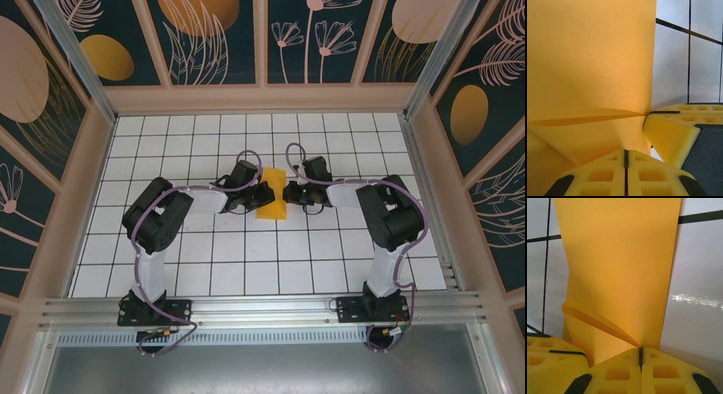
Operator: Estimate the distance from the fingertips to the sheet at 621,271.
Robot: approximately 5.3 cm
